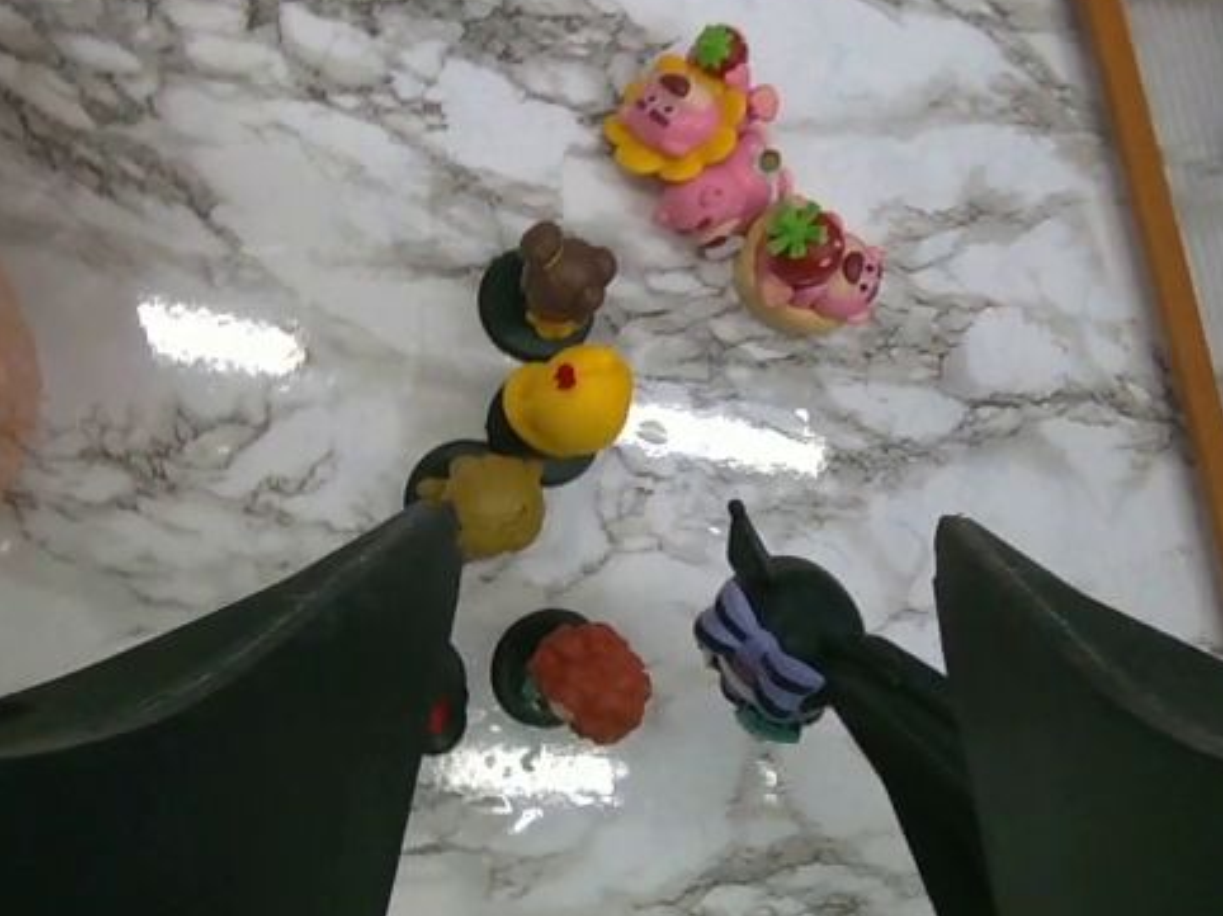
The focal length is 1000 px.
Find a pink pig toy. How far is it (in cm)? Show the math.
Position in the image: (711, 206)
Endpoints: (676, 233), (779, 159)
Size in the image = sqrt((779 - 676)**2 + (233 - 159)**2) = 127 px
Physical size ~ 5.3 cm
Distance from the camera = focal length * physical size / size in the image = 1000 * 5.3 / 127 = 41.7 cm
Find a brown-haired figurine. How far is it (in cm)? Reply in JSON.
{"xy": [541, 293], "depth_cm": 35.1}
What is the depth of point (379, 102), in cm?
37.6
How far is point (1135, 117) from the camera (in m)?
0.507
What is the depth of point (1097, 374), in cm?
52.1
